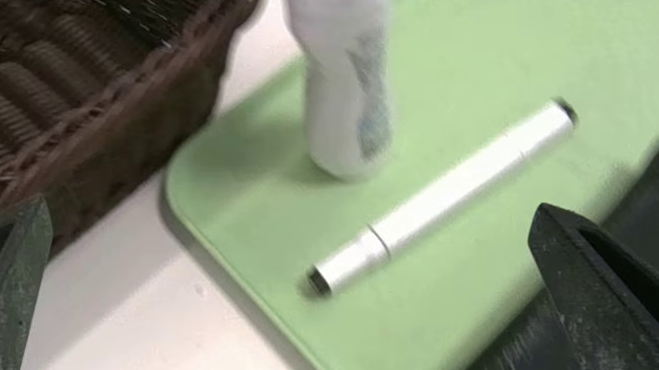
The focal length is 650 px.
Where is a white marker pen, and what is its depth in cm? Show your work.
Location: (389, 234)
Endpoints: (314, 287), (570, 108)
Apparent size = √((570 − 314)² + (287 − 108)²) = 312 px
True size ≈ 15.0 cm
Depth = focal length × true size ÷ apparent size = 650 × 15.0 ÷ 312 = 31.2 cm
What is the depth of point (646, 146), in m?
0.303
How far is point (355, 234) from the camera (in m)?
0.314
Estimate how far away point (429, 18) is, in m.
0.362
